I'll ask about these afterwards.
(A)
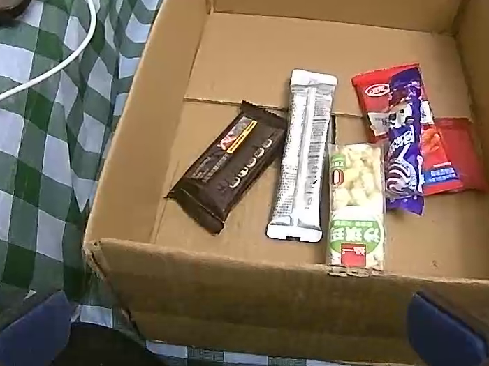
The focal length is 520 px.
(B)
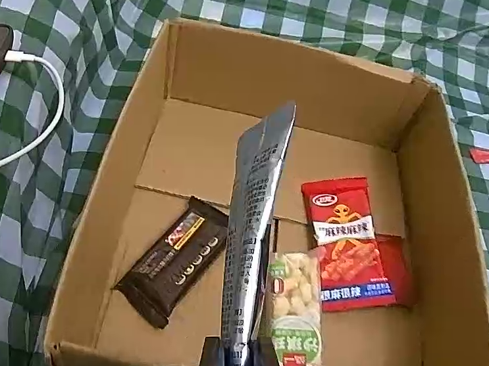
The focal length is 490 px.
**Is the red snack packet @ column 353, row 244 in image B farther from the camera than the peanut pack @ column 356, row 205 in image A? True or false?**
true

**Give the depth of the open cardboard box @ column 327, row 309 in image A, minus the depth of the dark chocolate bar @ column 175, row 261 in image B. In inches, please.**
-3.9

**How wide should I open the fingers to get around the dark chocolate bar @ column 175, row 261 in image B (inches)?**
1.8

